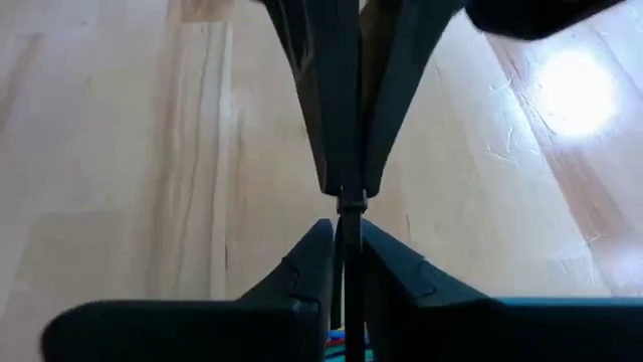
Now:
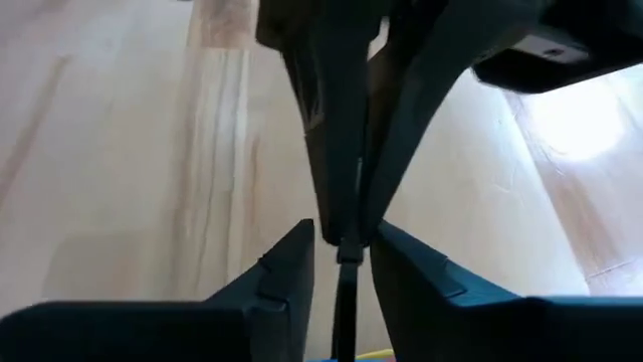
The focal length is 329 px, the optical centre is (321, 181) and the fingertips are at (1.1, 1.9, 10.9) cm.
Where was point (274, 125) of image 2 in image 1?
[260, 102]
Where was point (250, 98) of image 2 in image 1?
[234, 73]
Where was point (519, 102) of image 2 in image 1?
[513, 66]
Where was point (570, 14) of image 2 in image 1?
out of view
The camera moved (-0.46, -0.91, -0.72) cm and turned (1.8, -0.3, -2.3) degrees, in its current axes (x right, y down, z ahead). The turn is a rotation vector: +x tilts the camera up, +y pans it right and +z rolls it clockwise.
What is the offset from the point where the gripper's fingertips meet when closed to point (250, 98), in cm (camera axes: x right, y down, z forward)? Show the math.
Match in image 1: (234, 73)
Lens distortion: small
Corrected for the turn = (234, 73) rotated by (-1.8, 0.3, 2.3) degrees = (241, 81)
Disparity in y = 81 - 98 = -17 px
Pixels from centre = 81 - 181 = -100 px
Depth = (focal length × move down - pixels from centre × move ahead) / disparity = (329 × (-0.91) - (-100) × (-0.72)) / (-17) = (-299.39 - 72) / (-17) = -371.39 / (-17) = 21.8 cm
Right of the camera = (x - centre x) × depth / focal length = (250 - 321) × 21.8 / 329 = -4.7 cm
Down from the camera = (y - centre y) × depth / focal length = (98 - 181) × 21.8 / 329 = -5.5 cm
Offset = (right, down, depth) - fingertips = (-4.7, -5.5, 21.8) - (1.1, 1.9, 10.9) = (-5.8, -7.4, 10.9) cm
Would closing now pinch that exact spot? no
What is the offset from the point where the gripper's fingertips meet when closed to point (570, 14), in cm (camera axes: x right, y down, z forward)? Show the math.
Match in image 1: out of view, so can't triangulate
Estimated depth ≈ 10.1 cm
Right of the camera ≈ 7.8 cm
Down from the camera ≈ -5.2 cm
Offset = (right, down, depth) - fingertips = (7.8, -5.2, 10.1) - (1.1, 1.9, 10.9) = (6.7, -7.1, -0.8) cm
Would closing now pinch that exact spot? no
